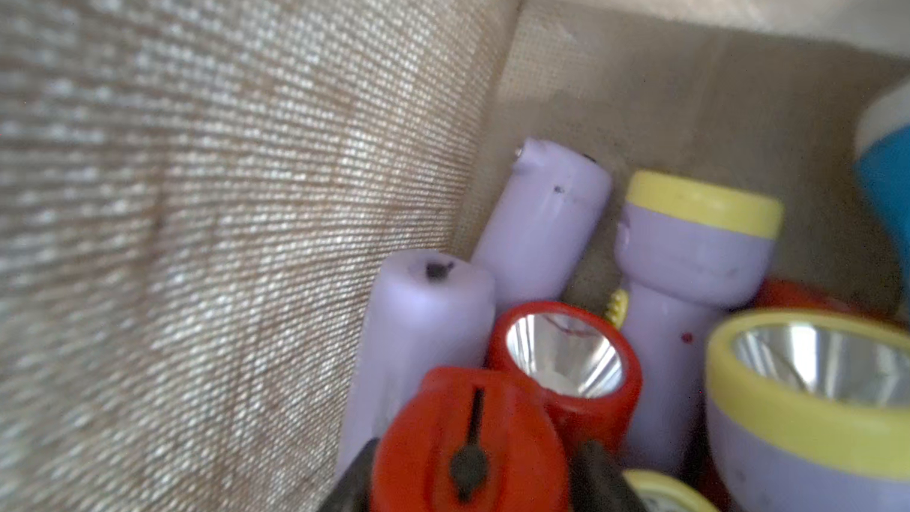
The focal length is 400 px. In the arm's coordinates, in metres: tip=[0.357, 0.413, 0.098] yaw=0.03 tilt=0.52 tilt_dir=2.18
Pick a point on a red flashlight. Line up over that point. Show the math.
Red flashlight: pixel (466, 503)
Spot straight below the gripper: (490, 463)
Gap right in the picture ≈ 0.004 m
Gap up in the picture ≈ 0.008 m (measured in the arm's xy plane; from this camera angle, the point appears below the landing spot)
Picture right, in the arm's axes = (cos(yaw), sin(yaw)) = (cos(0.03), sin(0.03)) = (1.000, 0.030)
Picture up, in the arm's axes = (-sin(yaw), cos(yaw)) = (-0.030, 1.000)
Move = gap right × picture right + gap up × picture up = 0.004 × (1.000, 0.030) + 0.008 × (-0.030, 1.000) = (0.004, 0.008) m
New position = tip + move = (0.357, 0.413) + (0.004, 0.008) = (0.361, 0.421) m
Length of the move = √(0.004² + 0.008²) = 0.009 m
Lined up already (within 0.02 m)? 0.009 < 0.02, so yes
